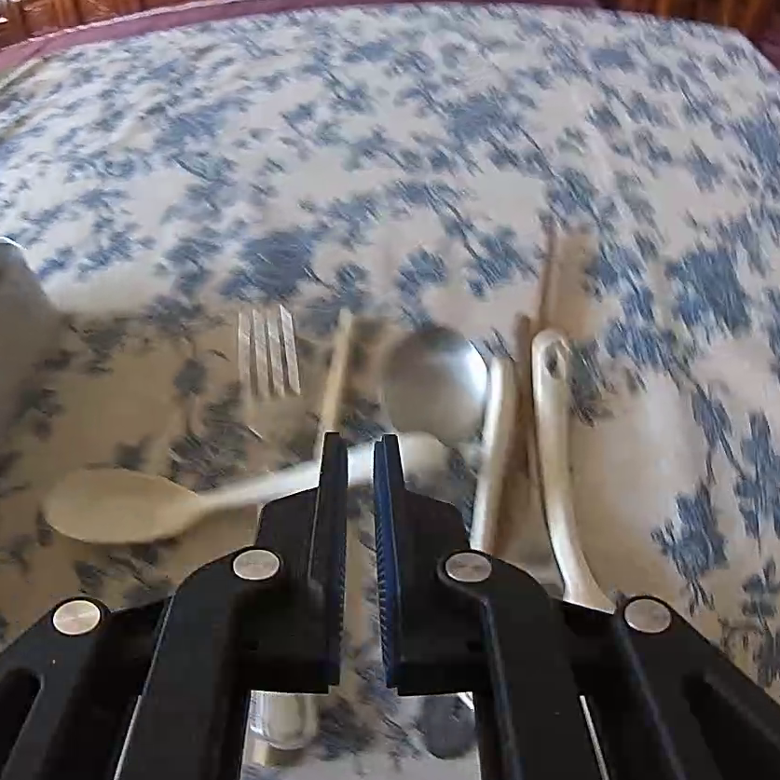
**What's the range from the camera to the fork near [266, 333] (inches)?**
10.7 inches

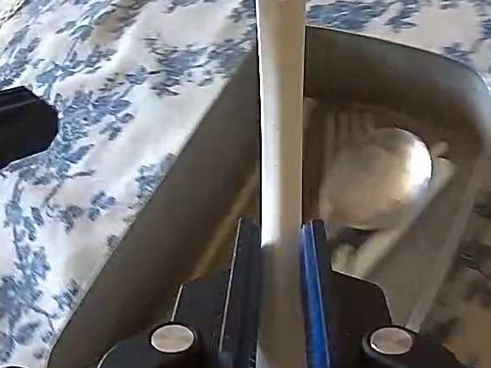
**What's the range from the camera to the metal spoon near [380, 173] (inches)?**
9.3 inches

